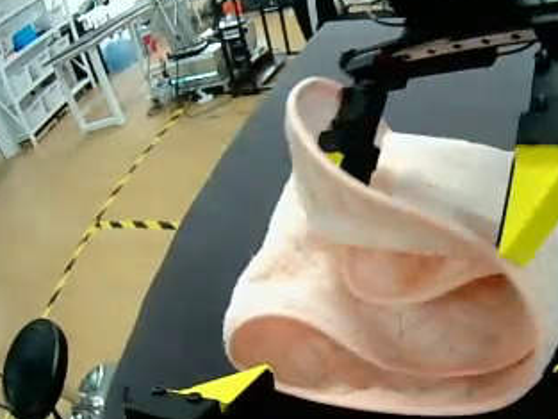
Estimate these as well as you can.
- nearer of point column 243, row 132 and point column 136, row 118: point column 243, row 132
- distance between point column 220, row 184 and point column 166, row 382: 19.9 centimeters
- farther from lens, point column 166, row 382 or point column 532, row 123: point column 166, row 382
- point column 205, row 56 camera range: 219.6 centimeters
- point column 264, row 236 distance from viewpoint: 30.4 centimeters
